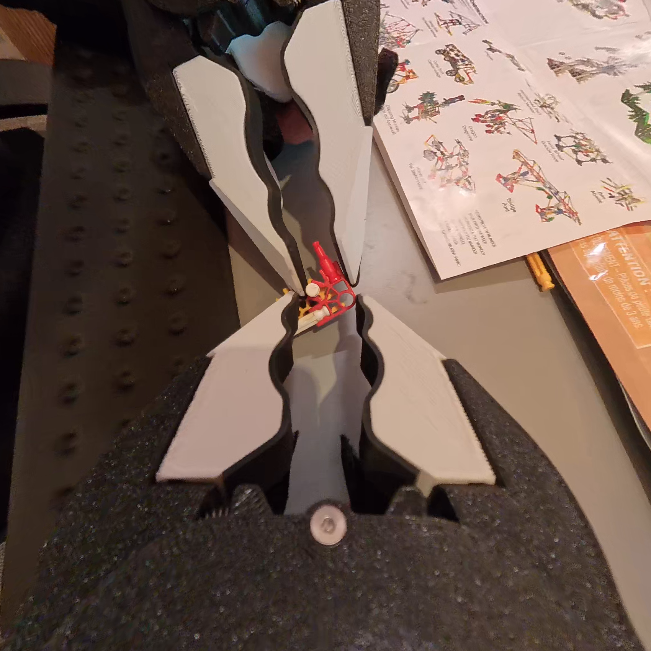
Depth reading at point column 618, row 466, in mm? approx. 143 mm
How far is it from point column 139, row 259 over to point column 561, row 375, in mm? approx. 229 mm
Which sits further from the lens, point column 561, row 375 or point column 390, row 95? point column 390, row 95
